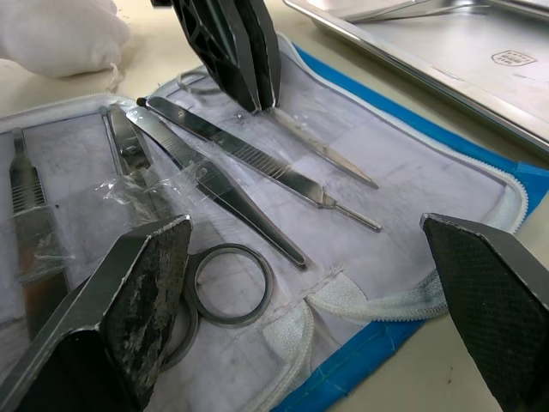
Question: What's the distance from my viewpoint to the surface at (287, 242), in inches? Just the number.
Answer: 4.1

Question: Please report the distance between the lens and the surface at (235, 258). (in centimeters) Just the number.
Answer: 10.4

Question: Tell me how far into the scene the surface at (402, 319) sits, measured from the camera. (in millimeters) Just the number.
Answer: 87

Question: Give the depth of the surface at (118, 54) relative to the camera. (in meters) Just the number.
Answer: 0.214

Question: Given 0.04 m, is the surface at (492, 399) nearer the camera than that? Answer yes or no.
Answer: No.

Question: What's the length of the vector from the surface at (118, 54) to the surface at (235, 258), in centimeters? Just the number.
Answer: 18.1

